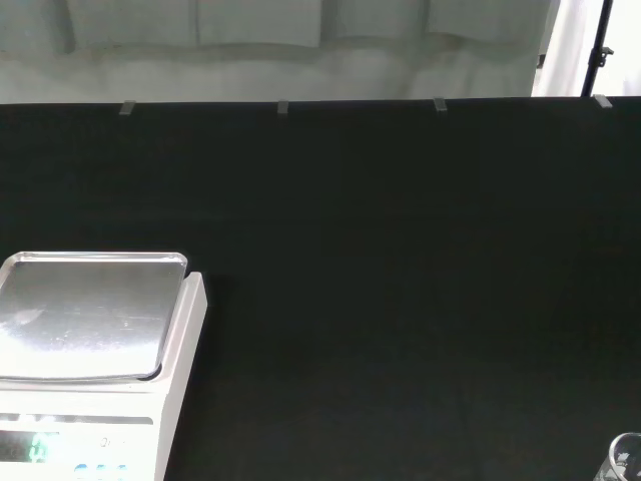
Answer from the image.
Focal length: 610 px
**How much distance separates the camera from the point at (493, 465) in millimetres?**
542 millimeters.

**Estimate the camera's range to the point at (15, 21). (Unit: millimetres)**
1165 millimeters.

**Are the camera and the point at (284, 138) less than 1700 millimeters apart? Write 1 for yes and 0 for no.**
1

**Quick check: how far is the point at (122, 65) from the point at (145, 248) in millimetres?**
617 millimeters.

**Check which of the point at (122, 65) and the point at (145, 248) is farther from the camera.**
The point at (122, 65).

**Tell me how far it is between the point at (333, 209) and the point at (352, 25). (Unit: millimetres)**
542 millimeters.

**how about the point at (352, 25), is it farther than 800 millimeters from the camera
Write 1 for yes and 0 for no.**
1

